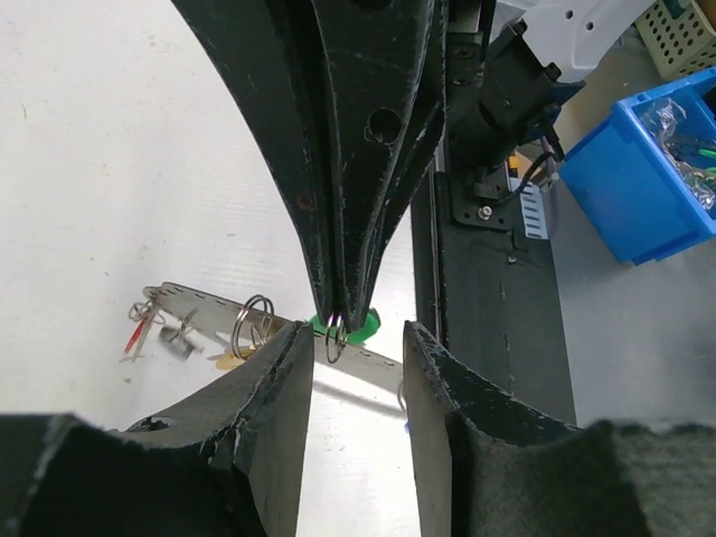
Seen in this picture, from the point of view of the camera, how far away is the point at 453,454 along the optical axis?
2.61 inches

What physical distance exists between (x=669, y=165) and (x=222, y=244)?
0.414 metres

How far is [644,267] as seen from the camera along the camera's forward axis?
0.549 m

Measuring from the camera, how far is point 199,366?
14.67 inches

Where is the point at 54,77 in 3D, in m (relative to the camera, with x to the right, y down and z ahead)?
(-0.268, -0.168, 0.426)

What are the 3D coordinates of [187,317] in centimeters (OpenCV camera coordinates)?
(-13.3, 3.8, 38.0)

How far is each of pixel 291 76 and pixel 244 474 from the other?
0.269ft

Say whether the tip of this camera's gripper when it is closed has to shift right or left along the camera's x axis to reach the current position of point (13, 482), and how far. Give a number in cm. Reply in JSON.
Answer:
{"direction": "left", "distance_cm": 2.2}

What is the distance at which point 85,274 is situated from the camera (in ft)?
1.224

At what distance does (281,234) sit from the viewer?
0.432 m

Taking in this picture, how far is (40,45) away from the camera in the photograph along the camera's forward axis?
434mm

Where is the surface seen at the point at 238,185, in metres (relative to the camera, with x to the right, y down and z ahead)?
(-0.107, -0.075, 0.439)

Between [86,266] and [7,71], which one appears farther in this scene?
[7,71]

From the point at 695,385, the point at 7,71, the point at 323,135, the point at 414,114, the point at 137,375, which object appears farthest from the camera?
the point at 695,385

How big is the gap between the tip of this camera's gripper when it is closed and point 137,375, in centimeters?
27.1

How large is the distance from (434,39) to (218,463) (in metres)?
0.109

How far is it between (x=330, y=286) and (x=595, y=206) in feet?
1.542

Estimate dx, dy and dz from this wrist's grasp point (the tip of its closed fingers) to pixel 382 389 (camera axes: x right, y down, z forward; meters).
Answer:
(0.020, 0.082, 0.258)

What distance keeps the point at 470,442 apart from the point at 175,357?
348 millimetres

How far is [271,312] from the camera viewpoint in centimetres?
40.2

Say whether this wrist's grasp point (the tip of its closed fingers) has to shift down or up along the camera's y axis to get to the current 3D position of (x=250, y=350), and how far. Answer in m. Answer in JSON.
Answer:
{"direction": "down", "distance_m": 0.045}

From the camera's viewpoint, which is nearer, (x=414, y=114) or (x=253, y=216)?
(x=414, y=114)

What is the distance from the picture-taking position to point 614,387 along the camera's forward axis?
0.476m

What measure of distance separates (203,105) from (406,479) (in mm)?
379

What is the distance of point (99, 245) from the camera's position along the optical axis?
38.4 cm

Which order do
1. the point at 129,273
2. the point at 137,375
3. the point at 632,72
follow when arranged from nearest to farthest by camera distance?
the point at 137,375 → the point at 129,273 → the point at 632,72

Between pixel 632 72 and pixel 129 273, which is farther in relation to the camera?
pixel 632 72
